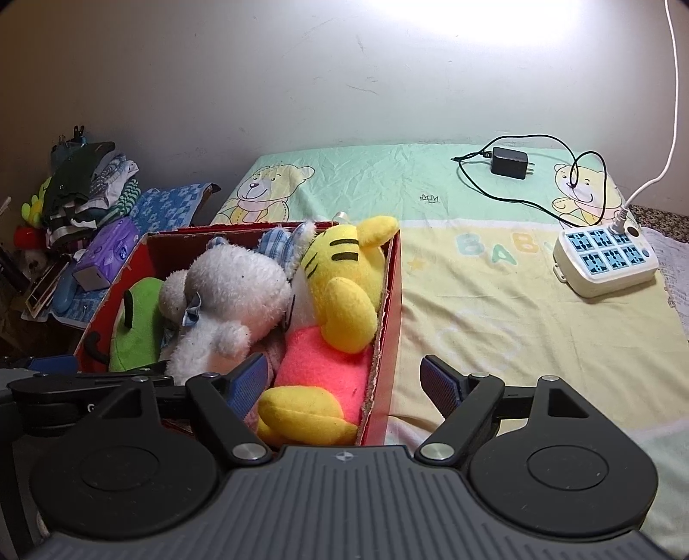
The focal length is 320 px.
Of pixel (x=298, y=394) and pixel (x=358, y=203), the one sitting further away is pixel (x=358, y=203).
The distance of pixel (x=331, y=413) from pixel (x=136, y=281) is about 11.2 inches.
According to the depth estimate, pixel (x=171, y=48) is 19.2 inches from the camera.
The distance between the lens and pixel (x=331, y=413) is 6.3 inches.
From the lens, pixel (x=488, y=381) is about 3.5 inches away.
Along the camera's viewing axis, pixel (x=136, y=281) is 12.2 inches out.
